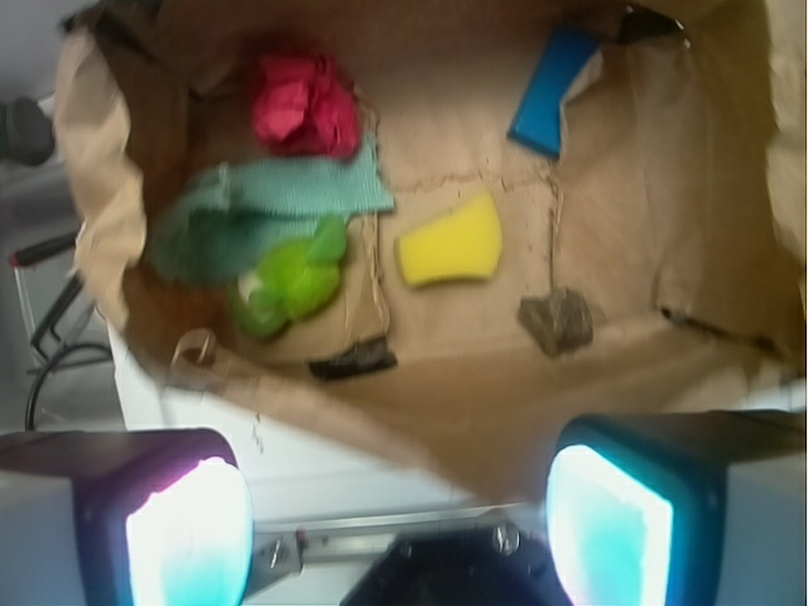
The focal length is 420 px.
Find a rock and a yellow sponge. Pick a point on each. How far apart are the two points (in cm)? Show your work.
Rock: at (557, 321), depth ≈ 21.8 cm
Yellow sponge: at (451, 241), depth ≈ 21.5 cm
Gap across the image ≈ 7.0 cm
Depth gap = 21.8 - 21.5 = 0.3 cm
Straight-line distance = √(gap across the image² + depth gap²) = √(7.0² + 0.3²) = 7.0 cm
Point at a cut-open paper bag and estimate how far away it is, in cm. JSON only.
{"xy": [658, 188], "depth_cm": 22.2}
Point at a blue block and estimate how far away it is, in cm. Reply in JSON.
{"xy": [552, 91], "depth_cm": 21.3}
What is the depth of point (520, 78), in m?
0.23
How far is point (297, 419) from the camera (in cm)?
10.9
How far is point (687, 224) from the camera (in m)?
0.22
